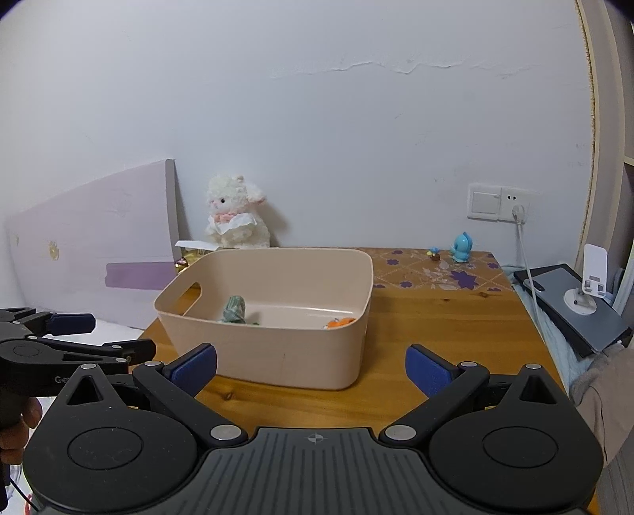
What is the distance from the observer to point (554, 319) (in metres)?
0.48

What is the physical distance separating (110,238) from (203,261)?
22.83 inches

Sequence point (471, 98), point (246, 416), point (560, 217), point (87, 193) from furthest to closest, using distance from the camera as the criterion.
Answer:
point (87, 193), point (560, 217), point (471, 98), point (246, 416)

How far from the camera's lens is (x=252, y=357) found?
0.34 m

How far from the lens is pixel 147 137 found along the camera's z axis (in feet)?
2.27

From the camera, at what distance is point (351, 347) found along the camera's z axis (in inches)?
12.39

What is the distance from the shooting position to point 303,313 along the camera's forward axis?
506mm

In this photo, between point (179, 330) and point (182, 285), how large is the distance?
11.0cm

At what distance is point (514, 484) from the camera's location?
35 mm

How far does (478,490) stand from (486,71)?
2.457ft

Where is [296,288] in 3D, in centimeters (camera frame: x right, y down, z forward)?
(-3.4, 1.8, 50.5)

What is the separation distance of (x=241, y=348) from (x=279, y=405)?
0.298ft

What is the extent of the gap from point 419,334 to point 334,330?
20.8 centimetres

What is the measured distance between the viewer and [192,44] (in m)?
0.54

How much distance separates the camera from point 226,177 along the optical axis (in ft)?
2.08

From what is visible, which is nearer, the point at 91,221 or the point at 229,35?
the point at 229,35

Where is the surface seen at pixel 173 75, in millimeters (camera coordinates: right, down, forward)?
(-386, -548, 591)

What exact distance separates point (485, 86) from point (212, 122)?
670mm

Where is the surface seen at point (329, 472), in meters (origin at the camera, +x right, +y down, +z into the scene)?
(0.002, 0.036, 0.046)

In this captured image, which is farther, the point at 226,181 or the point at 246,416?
the point at 226,181

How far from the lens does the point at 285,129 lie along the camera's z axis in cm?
63.3

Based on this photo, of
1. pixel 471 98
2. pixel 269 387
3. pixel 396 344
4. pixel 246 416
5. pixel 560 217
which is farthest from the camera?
pixel 560 217

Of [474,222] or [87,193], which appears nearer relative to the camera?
[474,222]
